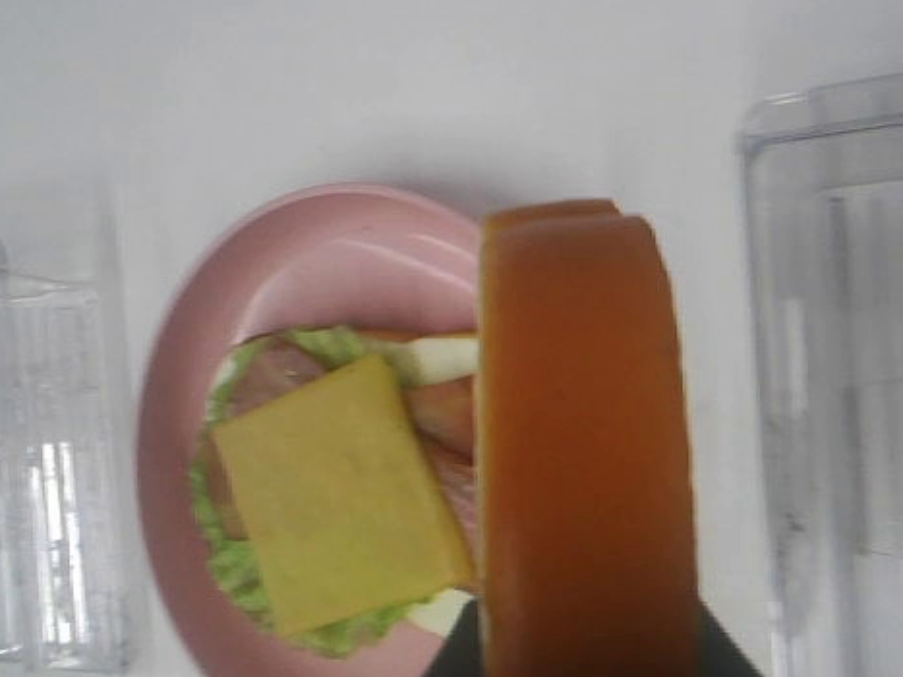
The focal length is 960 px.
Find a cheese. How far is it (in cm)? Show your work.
Location: (345, 513)
Edges: (304, 388), (377, 608)
Apparent size = sqrt((377 - 304)^2 + (608 - 388)^2) = 232 px
Actual size: about 7.9 cm
Distance = focal length * actual size / apparent size = 960 * 7.9 / 232 = 32.7 cm
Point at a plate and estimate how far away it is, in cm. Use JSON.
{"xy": [333, 254], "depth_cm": 35.4}
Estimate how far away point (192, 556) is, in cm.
37.6
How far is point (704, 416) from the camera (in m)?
0.31
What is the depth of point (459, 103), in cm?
34.1
